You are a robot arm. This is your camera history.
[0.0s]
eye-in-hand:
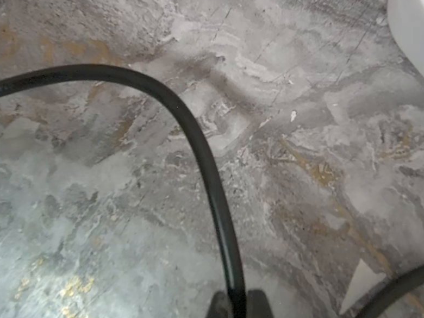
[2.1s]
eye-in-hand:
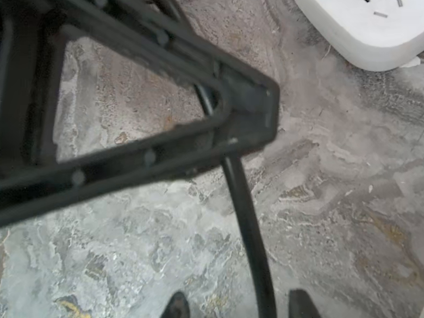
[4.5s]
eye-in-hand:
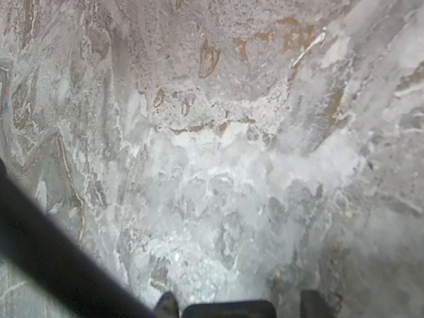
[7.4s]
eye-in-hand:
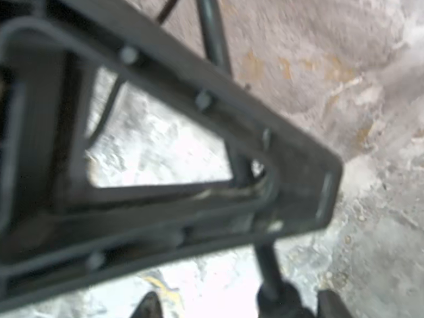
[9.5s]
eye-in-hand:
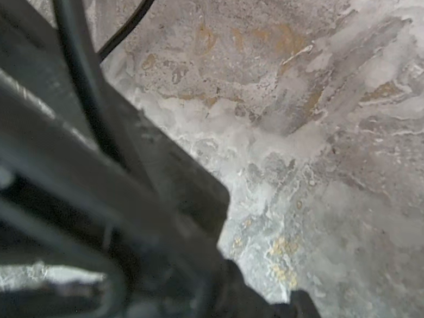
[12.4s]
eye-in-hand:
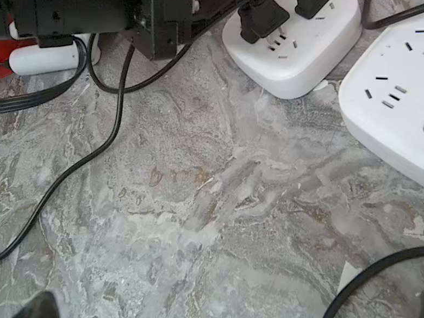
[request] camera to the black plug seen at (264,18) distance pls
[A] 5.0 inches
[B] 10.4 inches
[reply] [B]
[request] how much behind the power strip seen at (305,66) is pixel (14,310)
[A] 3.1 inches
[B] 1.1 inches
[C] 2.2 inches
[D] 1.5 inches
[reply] [A]
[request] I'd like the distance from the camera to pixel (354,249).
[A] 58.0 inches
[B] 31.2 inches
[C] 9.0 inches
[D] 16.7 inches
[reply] [C]
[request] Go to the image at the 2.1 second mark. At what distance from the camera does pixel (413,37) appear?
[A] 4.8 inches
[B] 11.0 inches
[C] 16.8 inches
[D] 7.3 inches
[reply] [D]
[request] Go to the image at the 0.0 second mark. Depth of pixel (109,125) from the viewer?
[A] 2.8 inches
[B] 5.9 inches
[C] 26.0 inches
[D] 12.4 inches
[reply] [B]
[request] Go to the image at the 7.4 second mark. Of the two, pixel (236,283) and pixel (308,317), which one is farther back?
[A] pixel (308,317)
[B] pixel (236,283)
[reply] [B]
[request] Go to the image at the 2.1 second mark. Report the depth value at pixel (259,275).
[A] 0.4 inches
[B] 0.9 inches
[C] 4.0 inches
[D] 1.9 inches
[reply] [C]
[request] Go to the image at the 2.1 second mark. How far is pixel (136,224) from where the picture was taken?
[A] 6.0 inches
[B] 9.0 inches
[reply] [B]
